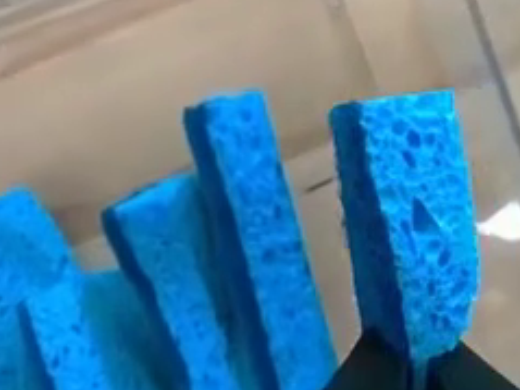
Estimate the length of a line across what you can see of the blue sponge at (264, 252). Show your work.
True size: about 1.7 cm
Edges: (220, 265), (300, 243)
Apparent size = sqrt((300 - 220)^2 + (265 - 243)^2) = 83 px
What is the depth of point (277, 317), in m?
0.134
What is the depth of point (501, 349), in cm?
25.4
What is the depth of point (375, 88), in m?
0.242
